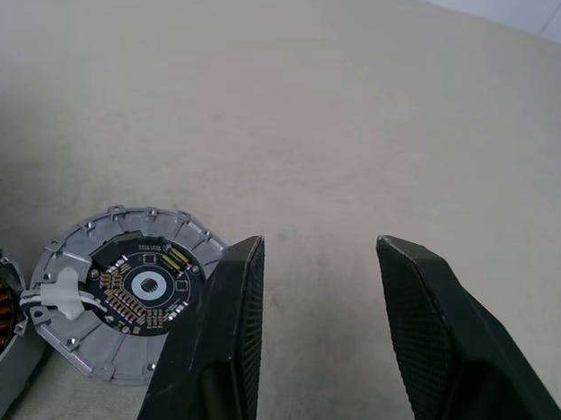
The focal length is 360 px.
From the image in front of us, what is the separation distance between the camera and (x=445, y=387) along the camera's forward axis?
6.1 cm

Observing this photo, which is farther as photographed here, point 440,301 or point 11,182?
point 11,182

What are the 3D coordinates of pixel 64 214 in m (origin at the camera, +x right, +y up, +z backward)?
(-0.110, -0.002, -0.179)

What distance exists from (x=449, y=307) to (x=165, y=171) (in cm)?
17.6

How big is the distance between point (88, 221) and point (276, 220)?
3.67 inches

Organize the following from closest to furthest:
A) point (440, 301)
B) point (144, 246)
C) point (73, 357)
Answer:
point (440, 301) → point (73, 357) → point (144, 246)

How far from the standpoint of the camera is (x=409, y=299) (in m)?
0.076

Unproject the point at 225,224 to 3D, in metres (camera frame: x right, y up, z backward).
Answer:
(-0.029, -0.008, -0.190)

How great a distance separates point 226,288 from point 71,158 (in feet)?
0.586

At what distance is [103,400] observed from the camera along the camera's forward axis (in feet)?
0.427

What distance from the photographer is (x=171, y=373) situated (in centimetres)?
5.7

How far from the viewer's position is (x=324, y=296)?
163 millimetres

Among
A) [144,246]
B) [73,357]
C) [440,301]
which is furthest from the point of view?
[144,246]

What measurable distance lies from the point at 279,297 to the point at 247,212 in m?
0.057

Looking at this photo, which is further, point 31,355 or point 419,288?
point 31,355

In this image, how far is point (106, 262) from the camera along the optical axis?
0.487ft

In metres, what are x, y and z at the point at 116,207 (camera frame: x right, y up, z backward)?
(-0.078, 0.001, -0.167)

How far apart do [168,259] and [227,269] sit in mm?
96

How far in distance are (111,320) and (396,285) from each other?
0.107 meters

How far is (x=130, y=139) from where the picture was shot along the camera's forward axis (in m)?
0.219

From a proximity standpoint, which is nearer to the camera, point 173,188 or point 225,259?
point 225,259

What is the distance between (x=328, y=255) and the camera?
18.3 centimetres

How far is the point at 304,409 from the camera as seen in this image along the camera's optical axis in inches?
5.23
